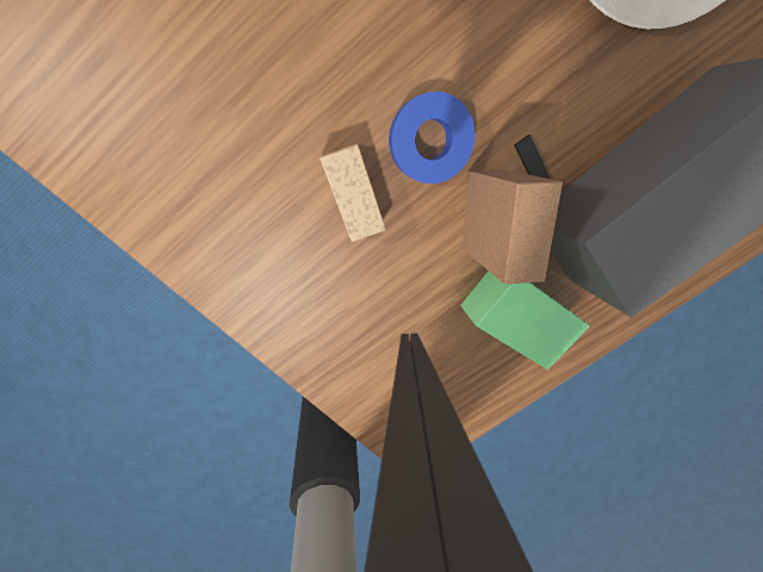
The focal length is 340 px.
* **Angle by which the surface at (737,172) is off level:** 0 degrees
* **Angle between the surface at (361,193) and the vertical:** 90 degrees
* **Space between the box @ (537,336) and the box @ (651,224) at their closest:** 2.6 cm
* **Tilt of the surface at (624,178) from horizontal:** 90 degrees
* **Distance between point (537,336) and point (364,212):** 21.0 cm
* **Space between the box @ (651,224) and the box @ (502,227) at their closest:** 3.3 cm
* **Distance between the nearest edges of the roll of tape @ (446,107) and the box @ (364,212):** 2.6 cm
